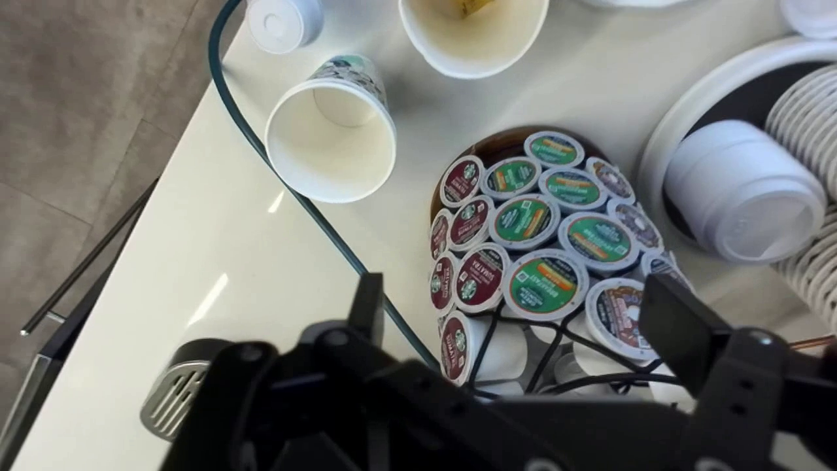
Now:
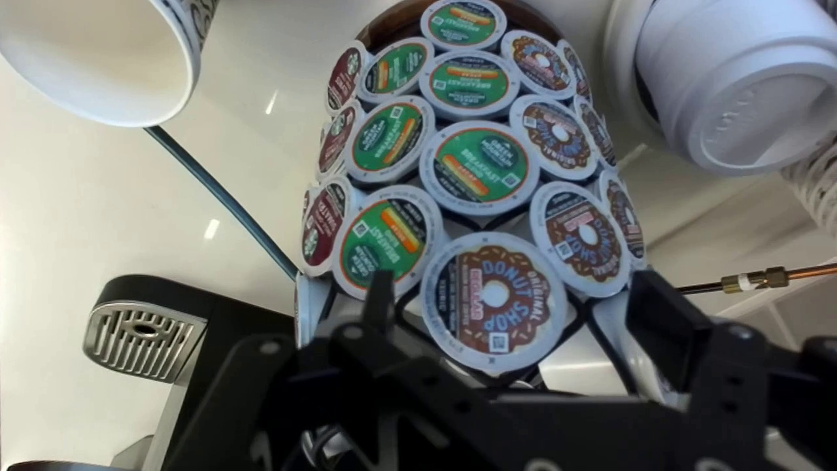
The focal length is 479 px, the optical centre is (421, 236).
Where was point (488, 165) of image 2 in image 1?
[603, 239]
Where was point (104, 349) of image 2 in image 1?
[161, 412]
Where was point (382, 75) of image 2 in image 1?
[500, 180]
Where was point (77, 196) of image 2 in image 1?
[191, 263]
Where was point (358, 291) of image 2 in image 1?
[533, 315]
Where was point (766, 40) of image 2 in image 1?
[764, 174]
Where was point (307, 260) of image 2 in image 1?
[465, 302]
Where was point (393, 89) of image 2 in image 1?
[514, 189]
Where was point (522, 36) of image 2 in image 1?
[597, 161]
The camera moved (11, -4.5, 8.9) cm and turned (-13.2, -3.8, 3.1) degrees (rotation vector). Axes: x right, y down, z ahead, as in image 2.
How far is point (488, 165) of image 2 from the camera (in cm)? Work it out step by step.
Same point in image 1: (603, 239)
Lens distortion: small
Corrected for the turn = (603, 239) rotated by (13.2, 3.8, -3.1) degrees = (643, 114)
Shift in x = 643 - 488 = 155 px
Pixels from centre = 643 - 421 = 222 px
Depth = (focal length · move right - pixels from centre · move ahead) / shift = (479 · 11 - 222 · 8.9) / 155 = (5269 - 1975.8) / 155 = 3293.2 / 155 = 21.2 cm
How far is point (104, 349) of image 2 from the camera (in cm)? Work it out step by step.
Same point in image 1: (161, 412)
Lens distortion: small
Corrected for the turn = (161, 412) rotated by (13.2, 3.8, -3.1) degrees = (220, 303)
Shift in x = 220 - 104 = 116 px
Pixels from centre = 220 - 421 = -201 px
Depth = (focal length · move right - pixels from centre · move ahead) / shift = (479 · 11 - (-201) · 8.9) / 116 = (5269 - (-1788.9)) / 116 = 7057.9 / 116 = 60.8 cm
